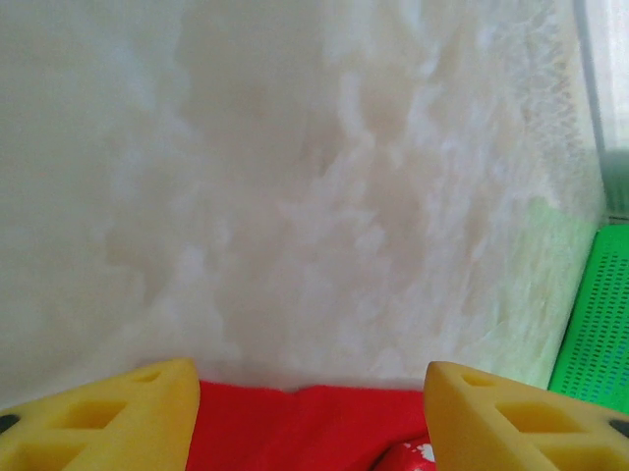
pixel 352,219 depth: 166 mm
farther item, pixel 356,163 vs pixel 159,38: pixel 356,163
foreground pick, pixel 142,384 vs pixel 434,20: pixel 142,384
